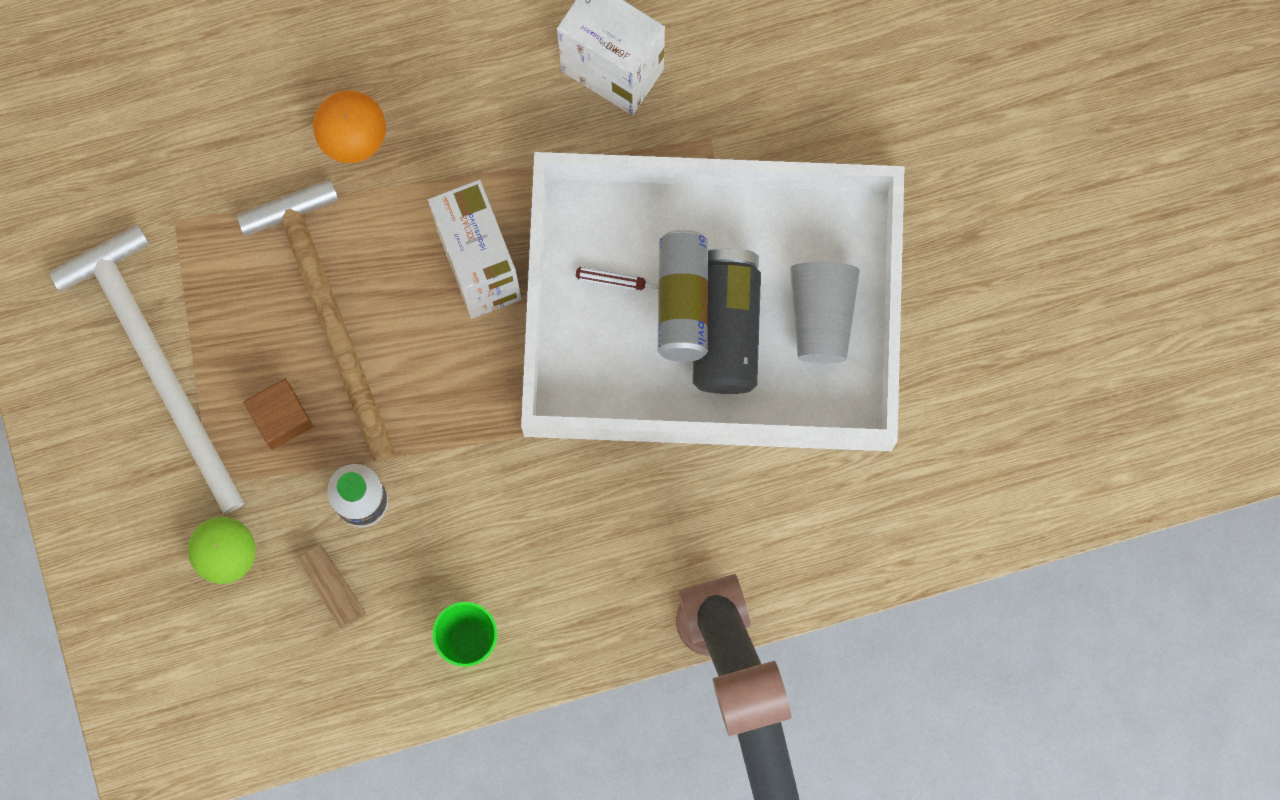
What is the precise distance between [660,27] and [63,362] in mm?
750

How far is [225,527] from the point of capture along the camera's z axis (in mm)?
3053

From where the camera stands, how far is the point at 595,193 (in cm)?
317.0

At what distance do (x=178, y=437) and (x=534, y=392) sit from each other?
396mm

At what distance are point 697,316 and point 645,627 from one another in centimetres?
34.2

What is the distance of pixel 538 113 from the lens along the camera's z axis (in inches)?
125.62

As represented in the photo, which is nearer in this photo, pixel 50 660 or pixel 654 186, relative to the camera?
pixel 654 186

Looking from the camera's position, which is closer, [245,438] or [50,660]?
[245,438]

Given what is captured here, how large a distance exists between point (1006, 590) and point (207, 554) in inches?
47.89

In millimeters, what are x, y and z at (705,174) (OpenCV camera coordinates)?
(71, -245, 3124)

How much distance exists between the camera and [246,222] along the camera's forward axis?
3141 mm

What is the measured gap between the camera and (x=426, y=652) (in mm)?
3090

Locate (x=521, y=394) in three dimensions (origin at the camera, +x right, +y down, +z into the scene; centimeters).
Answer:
(-12.9, -0.6, 313.5)

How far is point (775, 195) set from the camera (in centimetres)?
317.0

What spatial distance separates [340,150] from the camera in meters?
3.124

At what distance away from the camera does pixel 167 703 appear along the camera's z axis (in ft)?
10.110
